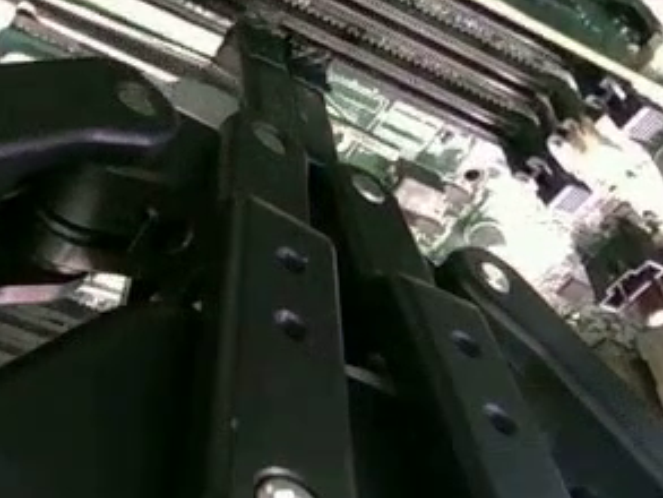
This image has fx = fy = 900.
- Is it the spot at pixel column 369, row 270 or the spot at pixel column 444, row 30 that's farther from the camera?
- The spot at pixel column 444, row 30 is farther.
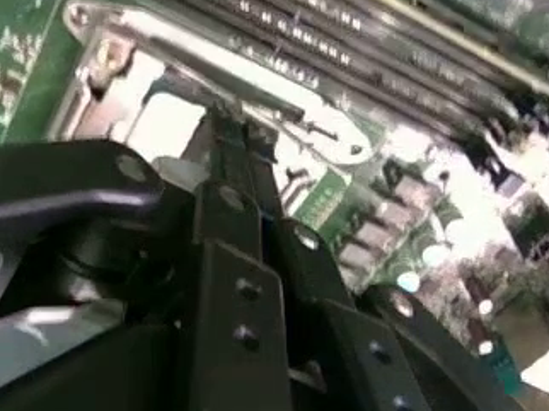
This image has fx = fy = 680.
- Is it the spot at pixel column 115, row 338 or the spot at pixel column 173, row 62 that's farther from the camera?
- The spot at pixel column 173, row 62 is farther.
